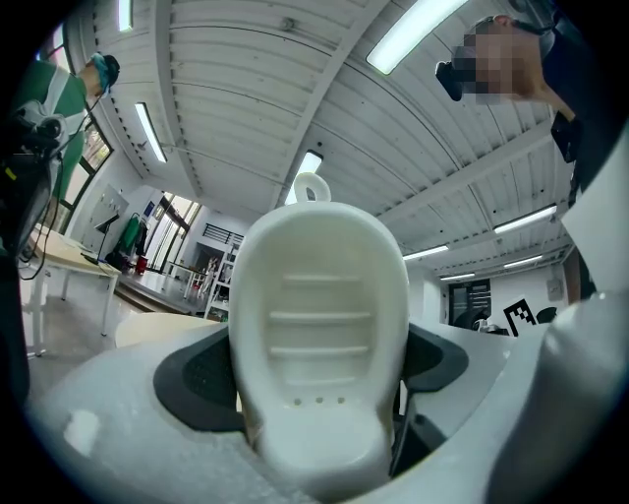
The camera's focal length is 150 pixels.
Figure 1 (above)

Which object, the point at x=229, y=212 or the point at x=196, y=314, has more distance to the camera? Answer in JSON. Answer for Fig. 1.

{"value": "point at x=229, y=212"}

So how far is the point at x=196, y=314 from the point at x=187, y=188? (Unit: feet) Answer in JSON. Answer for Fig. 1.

{"value_ft": 9.0}

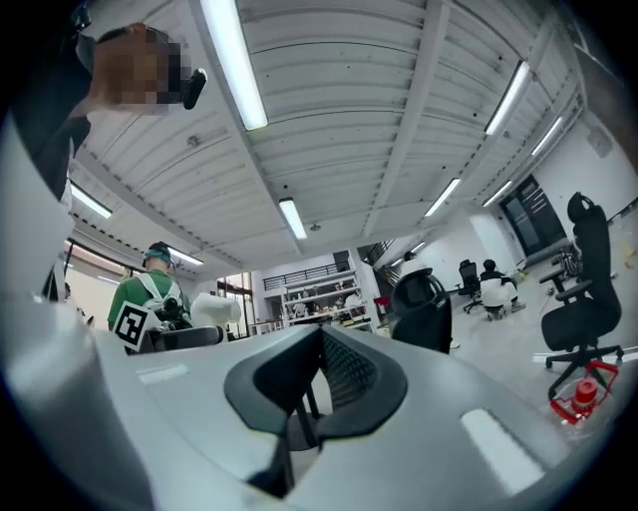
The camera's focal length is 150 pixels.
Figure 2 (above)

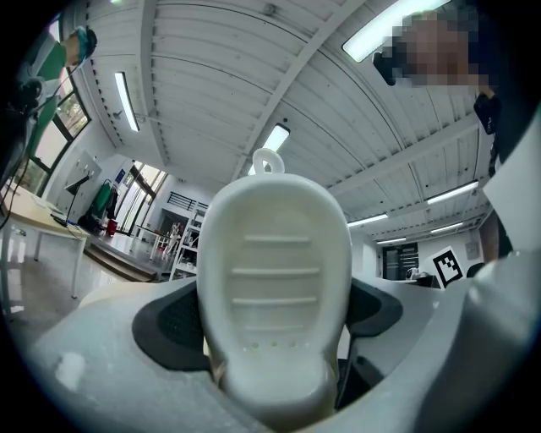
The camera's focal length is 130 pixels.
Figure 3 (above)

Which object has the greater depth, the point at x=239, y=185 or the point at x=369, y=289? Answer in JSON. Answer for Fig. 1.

{"value": "point at x=239, y=185"}

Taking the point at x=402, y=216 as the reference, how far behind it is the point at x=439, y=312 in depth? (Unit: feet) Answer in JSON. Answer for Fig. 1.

{"value_ft": 6.5}

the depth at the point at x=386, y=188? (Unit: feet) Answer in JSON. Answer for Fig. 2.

{"value_ft": 7.6}

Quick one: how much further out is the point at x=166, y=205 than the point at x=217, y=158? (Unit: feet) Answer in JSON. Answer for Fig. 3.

{"value_ft": 9.2}

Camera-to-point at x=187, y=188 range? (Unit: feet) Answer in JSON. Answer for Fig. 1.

{"value_ft": 8.5}

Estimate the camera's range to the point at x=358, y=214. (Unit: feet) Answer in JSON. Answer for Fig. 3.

{"value_ft": 10.9}

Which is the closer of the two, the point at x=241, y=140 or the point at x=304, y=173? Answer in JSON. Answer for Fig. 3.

{"value": "point at x=241, y=140"}

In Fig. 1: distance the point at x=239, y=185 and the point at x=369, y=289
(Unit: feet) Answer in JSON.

{"value_ft": 10.4}

